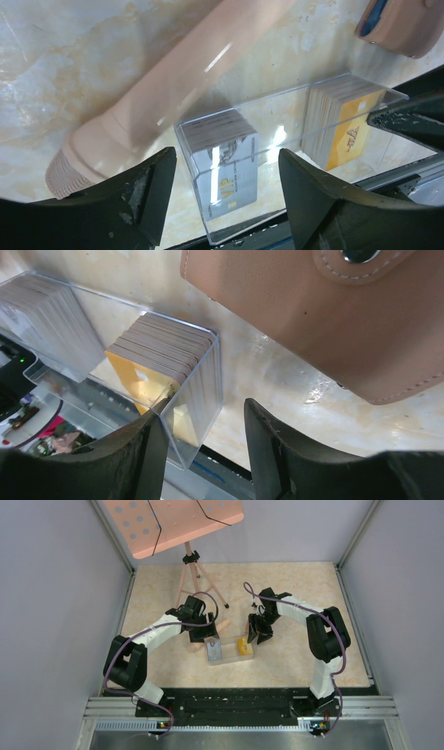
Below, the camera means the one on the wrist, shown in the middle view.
Input: How far do the arm's fingertips sit from the brown leather card holder @ column 312, row 307?
A) 40 millimetres
B) 19 millimetres
C) 86 millimetres
D) 9 millimetres
Output: C)
